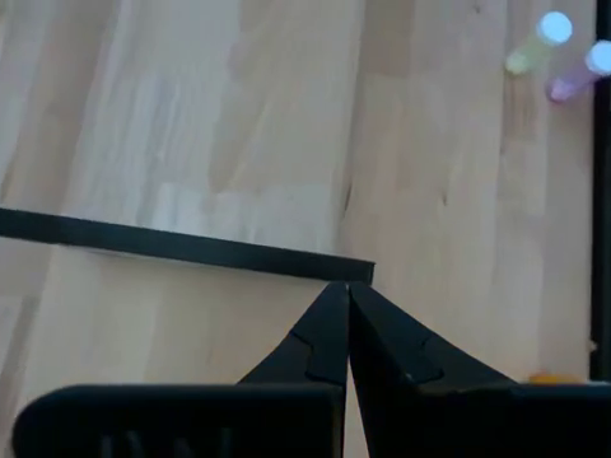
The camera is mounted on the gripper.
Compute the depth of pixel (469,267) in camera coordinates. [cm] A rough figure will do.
approx. 36 cm
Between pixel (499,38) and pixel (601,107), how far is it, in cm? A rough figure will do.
approx. 12 cm
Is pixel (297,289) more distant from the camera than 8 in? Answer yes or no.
yes
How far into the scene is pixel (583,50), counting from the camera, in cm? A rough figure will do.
approx. 41 cm
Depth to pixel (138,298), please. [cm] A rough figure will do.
approx. 34 cm
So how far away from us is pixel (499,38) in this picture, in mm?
approx. 403 mm
